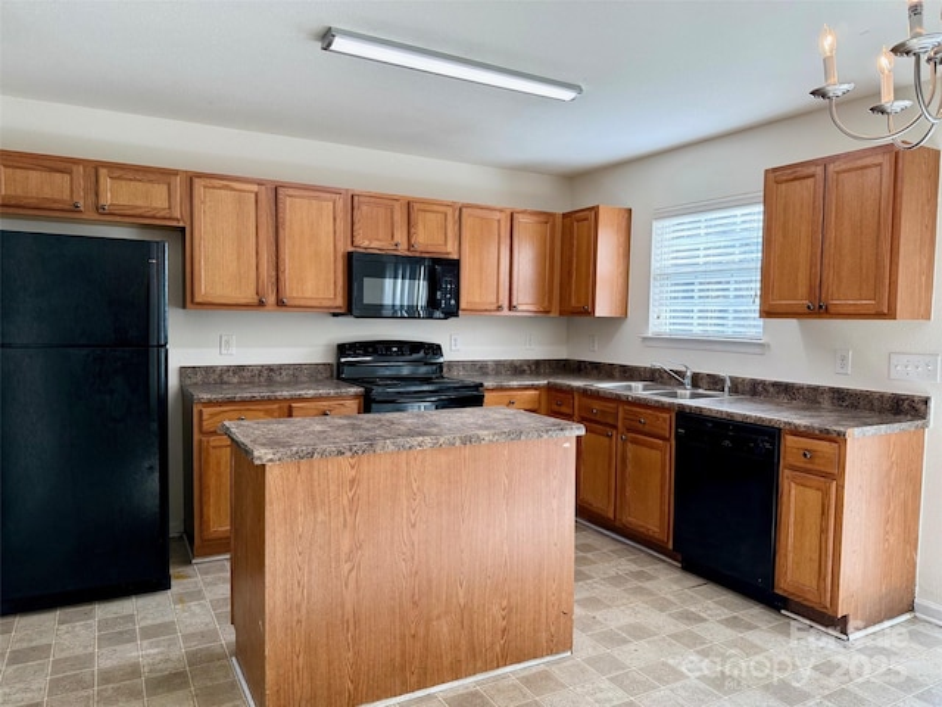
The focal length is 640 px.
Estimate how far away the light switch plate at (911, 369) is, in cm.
299.2
